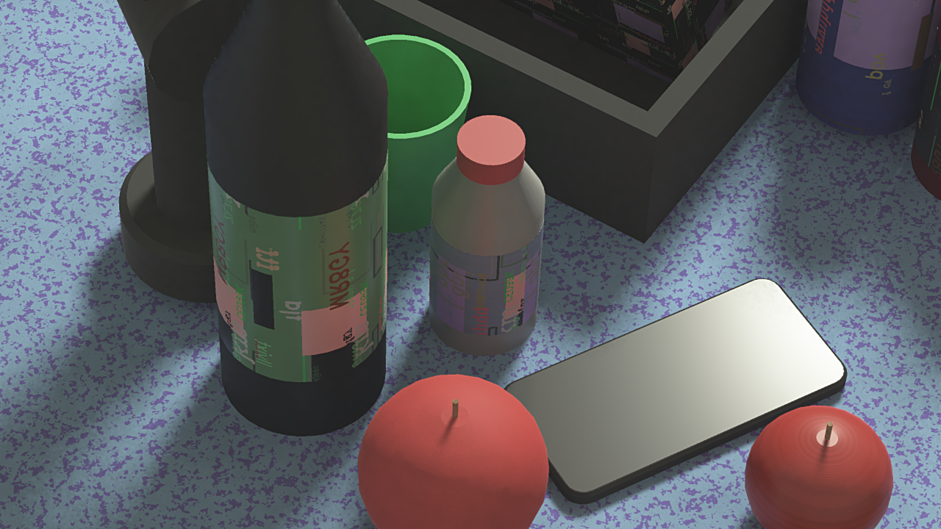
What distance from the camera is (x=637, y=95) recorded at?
4.612 feet

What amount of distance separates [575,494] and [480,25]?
0.992ft

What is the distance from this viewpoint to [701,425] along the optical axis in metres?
1.26

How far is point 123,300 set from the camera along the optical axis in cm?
131.3

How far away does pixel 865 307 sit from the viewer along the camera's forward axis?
132.3 cm

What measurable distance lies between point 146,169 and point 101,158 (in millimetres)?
59

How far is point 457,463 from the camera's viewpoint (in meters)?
1.17

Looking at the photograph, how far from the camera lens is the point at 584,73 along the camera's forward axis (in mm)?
1414

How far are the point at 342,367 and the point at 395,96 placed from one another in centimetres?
16.9

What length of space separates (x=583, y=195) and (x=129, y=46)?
0.25m

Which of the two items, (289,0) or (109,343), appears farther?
(109,343)

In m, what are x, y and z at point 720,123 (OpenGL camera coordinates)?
(0.122, 0.069, -1.364)

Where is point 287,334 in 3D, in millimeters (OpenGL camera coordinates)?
(-79, -30, -1209)

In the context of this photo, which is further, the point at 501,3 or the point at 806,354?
the point at 501,3

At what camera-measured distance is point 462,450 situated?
3.835 feet

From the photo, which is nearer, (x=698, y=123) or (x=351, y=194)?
(x=351, y=194)

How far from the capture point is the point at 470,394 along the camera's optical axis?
1188 millimetres
